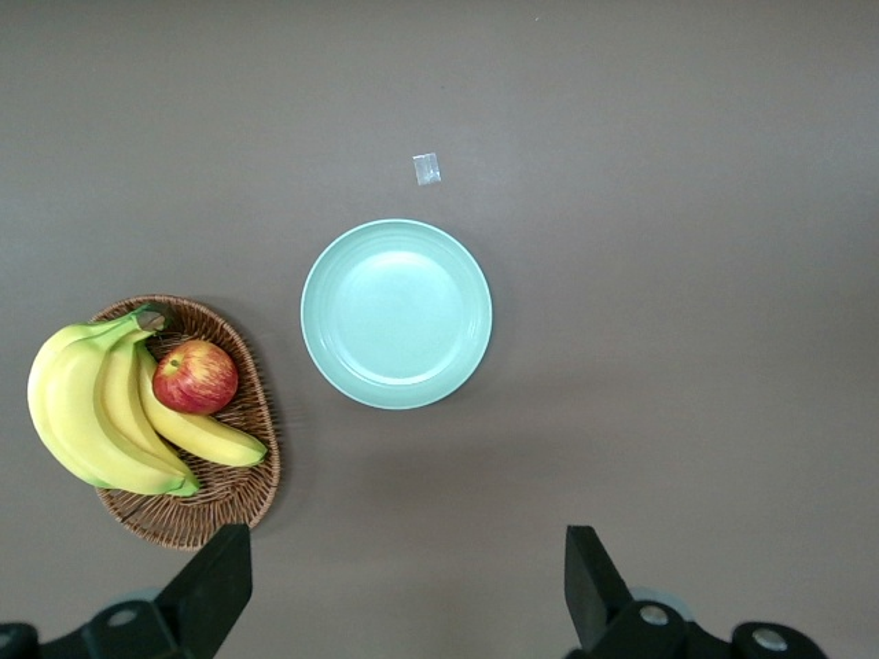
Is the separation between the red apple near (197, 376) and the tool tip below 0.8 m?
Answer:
Yes
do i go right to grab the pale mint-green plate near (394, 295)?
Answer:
No
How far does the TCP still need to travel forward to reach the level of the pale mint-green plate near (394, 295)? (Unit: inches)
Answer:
16.2 in
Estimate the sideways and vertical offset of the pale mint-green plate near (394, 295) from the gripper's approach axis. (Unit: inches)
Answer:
Left 1.7 in / up 2.7 in
